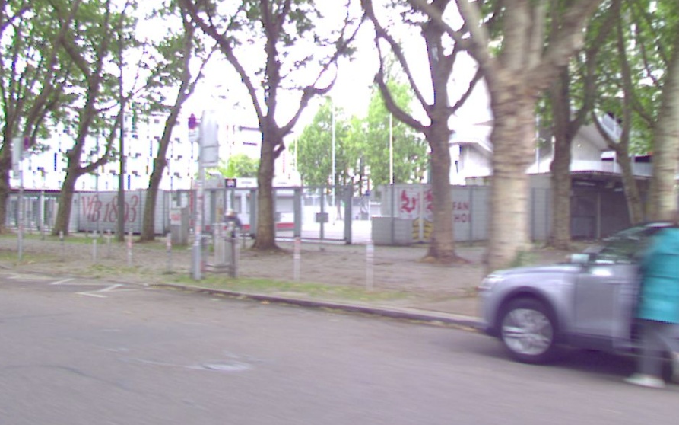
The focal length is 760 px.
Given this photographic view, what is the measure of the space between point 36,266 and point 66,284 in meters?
6.31

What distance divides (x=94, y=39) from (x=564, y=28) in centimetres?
3686

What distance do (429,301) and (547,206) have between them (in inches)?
930

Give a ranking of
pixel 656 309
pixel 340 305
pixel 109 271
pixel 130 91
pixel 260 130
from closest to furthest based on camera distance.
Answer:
pixel 656 309
pixel 340 305
pixel 109 271
pixel 260 130
pixel 130 91

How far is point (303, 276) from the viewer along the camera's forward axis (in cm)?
1983

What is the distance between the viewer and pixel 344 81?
33.8 meters

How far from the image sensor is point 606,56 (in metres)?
31.3

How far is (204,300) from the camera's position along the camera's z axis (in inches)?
576

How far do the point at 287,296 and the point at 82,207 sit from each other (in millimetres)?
39153

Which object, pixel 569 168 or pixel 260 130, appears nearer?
pixel 260 130

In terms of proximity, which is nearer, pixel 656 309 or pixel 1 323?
pixel 656 309

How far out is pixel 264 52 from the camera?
32130mm

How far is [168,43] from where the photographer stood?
41.5 m

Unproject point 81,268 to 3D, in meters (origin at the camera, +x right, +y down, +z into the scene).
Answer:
(-7.44, 1.56, 22.52)

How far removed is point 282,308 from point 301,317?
1.20 m

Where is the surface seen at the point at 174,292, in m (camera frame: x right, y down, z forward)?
(-3.43, 1.60, 16.09)

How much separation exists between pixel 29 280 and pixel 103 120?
100ft

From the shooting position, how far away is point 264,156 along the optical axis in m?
27.7

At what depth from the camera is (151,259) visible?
26381 mm

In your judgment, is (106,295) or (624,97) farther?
(624,97)

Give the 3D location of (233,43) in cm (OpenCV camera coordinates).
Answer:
(-451, -702, 3243)

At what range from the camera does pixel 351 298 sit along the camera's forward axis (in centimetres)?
1395

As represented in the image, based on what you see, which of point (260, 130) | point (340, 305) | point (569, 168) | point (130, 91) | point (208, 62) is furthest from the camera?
point (569, 168)
